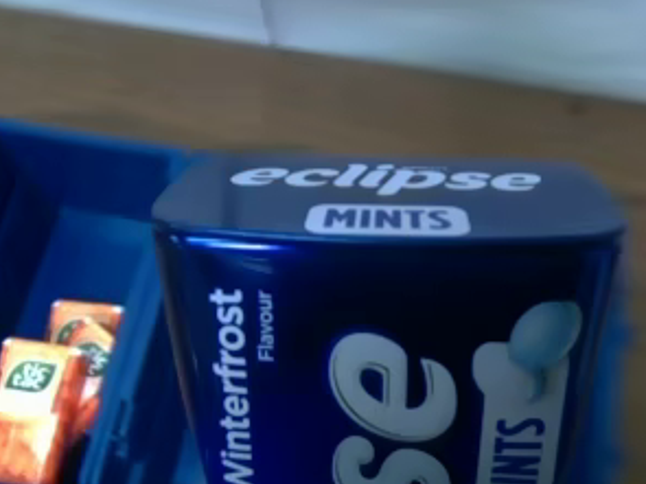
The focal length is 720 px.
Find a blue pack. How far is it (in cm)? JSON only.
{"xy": [388, 285], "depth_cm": 5.4}
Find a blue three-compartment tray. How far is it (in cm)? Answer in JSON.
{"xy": [42, 231], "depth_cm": 38.0}
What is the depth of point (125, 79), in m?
0.438
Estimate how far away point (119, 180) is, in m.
0.353
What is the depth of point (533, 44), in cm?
40.4
